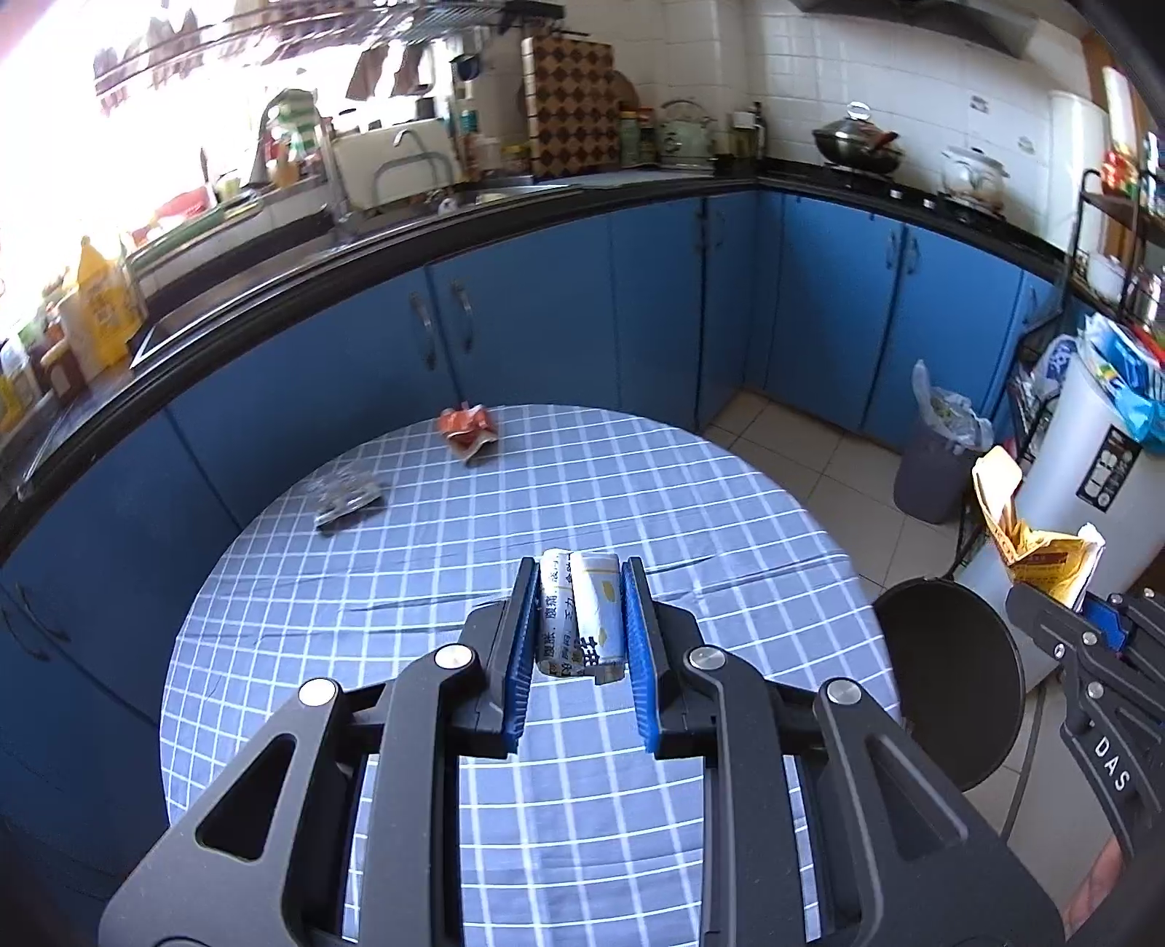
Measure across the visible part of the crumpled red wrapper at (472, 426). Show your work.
Physical size ≈ 5.2 cm
Endpoints: (446, 443), (490, 415)
Size in pixels = √((490 - 446)² + (443 - 415)²) = 52 px
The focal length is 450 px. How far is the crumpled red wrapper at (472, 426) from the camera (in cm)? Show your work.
Distance = focal length × physical size / size in pixels = 450 × 5.2 / 52 = 45.0 cm
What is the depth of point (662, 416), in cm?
116.4
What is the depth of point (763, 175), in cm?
109.2
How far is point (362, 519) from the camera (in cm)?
37.5
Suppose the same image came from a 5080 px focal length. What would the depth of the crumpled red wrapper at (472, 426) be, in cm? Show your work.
Distance = focal length × physical size / size in pixels = 5080 × 5.2 / 52 = 508.0 cm
